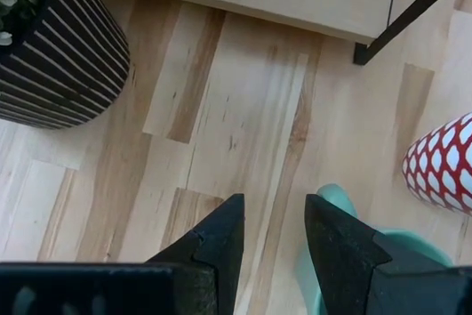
To bring the tool in line with the red-patterned mug at (x=468, y=159), nudge it right.
